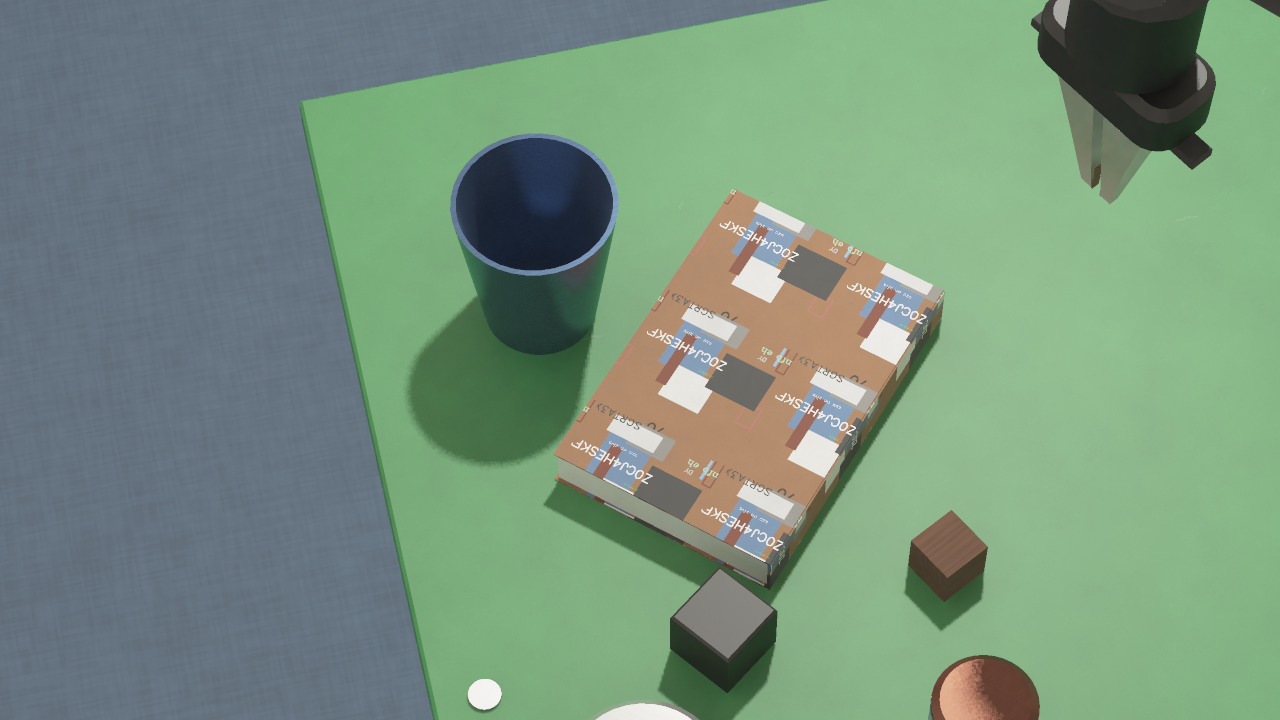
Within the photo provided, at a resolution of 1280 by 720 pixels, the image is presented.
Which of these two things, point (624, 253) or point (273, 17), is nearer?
point (624, 253)

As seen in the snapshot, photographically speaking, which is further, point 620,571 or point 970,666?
point 620,571

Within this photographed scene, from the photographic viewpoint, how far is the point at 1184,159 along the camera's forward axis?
166.3 cm

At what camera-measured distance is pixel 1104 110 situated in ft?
5.452

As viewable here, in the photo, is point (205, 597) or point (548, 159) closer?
point (548, 159)

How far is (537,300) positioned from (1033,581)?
12.02 inches

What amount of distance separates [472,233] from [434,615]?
21.1 centimetres

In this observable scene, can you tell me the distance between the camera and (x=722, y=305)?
203.8 centimetres

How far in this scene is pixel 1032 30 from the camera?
2.165m

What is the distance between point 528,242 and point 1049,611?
0.357 meters

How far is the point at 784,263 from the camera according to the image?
2052mm

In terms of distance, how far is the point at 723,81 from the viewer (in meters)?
2.148

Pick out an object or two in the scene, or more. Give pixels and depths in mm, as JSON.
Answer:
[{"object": "cup", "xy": [536, 229], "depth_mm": 2063}, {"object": "cube", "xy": [947, 555], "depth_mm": 1960}]

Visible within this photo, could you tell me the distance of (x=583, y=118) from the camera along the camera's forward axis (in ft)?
7.008

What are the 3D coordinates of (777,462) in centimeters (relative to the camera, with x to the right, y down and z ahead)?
(7.4, 5.5, 198.9)

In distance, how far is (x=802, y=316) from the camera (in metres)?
2.034

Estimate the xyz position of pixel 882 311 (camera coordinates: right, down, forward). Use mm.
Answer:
(133, -27, 2036)

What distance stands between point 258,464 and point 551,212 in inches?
33.64
